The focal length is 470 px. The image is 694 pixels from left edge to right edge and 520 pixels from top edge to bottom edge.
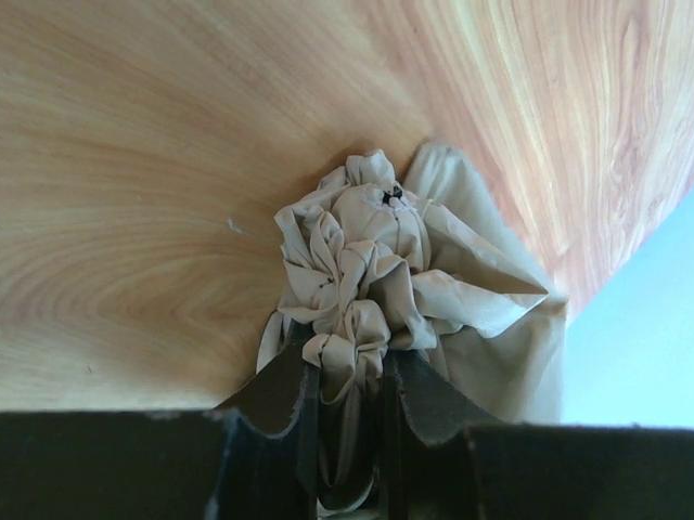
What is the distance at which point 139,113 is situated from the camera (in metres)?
0.089

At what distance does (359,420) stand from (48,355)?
0.243 ft

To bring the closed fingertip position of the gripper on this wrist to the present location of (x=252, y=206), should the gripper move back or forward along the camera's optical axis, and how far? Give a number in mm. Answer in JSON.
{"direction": "back", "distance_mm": 27}

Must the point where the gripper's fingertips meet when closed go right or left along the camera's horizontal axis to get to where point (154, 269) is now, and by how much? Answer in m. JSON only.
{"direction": "left", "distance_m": 0.049}

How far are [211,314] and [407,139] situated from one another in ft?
0.264

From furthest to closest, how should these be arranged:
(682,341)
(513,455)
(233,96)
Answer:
(682,341) > (233,96) > (513,455)

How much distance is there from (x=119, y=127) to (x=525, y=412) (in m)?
0.134

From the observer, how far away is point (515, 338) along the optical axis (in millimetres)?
149

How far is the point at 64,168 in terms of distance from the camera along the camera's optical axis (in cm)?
8.7

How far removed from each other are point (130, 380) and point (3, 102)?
0.275ft

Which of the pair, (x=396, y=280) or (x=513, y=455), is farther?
(x=396, y=280)

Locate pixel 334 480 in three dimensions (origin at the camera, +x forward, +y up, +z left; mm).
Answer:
(102, -48, 3)

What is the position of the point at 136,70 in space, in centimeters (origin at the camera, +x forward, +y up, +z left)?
(8.4, 3.4, 3.8)

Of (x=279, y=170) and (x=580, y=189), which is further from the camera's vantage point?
(x=580, y=189)

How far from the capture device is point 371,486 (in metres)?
0.108

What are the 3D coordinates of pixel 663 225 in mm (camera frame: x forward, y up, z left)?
(688, 51, -477)

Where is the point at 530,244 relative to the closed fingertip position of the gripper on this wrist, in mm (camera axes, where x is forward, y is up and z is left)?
(151, 29, -117)

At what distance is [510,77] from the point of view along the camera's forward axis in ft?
0.537

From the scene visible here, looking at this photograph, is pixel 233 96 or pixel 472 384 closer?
pixel 233 96

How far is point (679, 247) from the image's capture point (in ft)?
2.207

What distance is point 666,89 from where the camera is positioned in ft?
0.944

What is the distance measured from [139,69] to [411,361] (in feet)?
0.255

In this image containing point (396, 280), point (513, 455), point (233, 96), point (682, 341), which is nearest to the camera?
point (513, 455)

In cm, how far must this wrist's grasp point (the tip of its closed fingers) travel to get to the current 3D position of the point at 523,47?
10.8

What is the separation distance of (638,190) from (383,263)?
0.394m

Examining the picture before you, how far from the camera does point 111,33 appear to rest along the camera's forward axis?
78mm

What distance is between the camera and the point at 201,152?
103 mm
